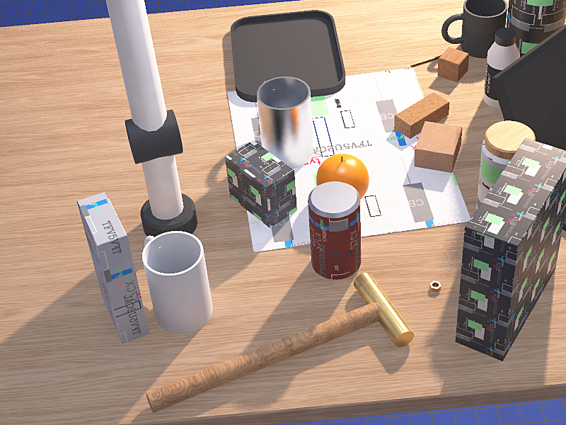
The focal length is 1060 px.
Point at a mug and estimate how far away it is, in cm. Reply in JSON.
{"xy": [477, 25], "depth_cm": 168.8}
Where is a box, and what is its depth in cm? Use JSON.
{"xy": [420, 114], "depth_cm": 159.2}
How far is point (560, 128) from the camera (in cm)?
146.7
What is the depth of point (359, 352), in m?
1.312
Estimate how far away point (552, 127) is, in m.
1.457
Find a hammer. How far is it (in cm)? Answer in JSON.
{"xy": [292, 346], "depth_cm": 129.7}
